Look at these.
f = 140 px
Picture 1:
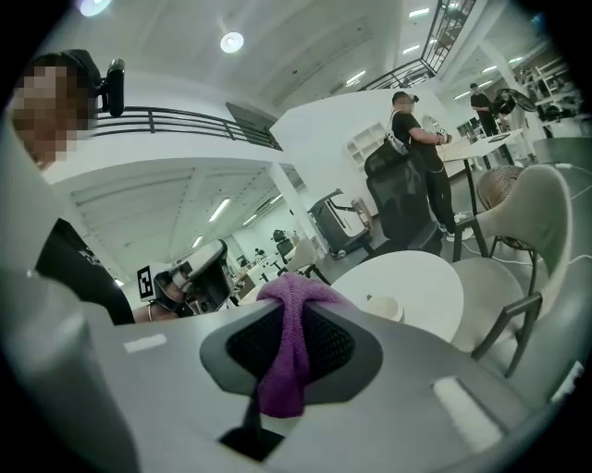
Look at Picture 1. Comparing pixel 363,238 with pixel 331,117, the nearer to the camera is pixel 363,238.
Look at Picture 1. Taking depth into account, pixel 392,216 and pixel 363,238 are 0.3 m apart.
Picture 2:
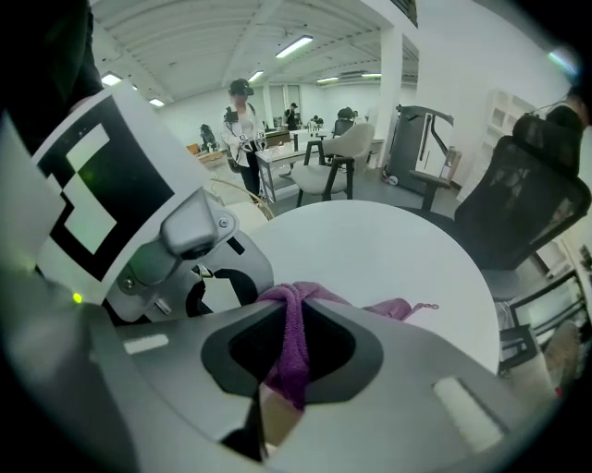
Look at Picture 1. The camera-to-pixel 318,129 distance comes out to 3.0 m.
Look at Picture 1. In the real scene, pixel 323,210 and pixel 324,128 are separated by 2.2 m, point to point.
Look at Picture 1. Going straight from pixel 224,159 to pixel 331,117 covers 2.7 m.
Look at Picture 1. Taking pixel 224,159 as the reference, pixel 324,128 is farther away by 1.0 m.
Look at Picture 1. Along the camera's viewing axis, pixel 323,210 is 2.4 m out.
